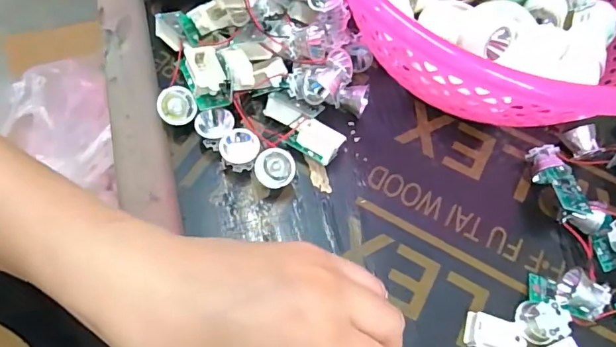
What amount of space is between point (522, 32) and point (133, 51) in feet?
0.86

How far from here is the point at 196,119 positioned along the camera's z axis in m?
0.27

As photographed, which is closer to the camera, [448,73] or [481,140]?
[448,73]

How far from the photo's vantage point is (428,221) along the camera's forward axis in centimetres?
26.7

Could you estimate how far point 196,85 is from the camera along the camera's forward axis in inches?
10.15

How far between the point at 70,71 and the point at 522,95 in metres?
0.76

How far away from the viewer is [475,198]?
10.83 inches

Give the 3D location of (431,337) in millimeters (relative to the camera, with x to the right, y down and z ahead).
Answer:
(67, 88, 239)

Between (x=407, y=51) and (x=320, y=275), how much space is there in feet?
0.42

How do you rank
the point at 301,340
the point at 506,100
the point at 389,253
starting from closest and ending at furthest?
the point at 301,340 < the point at 506,100 < the point at 389,253

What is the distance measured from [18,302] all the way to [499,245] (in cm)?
34.5

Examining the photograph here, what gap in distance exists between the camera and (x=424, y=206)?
0.888ft

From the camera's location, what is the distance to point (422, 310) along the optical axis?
244 millimetres

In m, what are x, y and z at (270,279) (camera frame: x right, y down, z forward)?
(-0.015, 0.042, 0.174)

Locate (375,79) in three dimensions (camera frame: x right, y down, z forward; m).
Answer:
(0.049, -0.068, 0.320)

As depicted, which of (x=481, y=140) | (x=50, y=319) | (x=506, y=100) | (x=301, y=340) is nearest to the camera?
(x=301, y=340)

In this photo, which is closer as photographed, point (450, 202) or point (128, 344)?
point (128, 344)

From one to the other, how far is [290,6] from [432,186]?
145 millimetres

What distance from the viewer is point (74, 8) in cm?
152.8

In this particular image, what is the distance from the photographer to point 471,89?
22.7cm

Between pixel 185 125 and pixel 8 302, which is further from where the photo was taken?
pixel 8 302

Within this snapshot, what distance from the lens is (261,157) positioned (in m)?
0.26

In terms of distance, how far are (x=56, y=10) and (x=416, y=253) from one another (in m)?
1.68
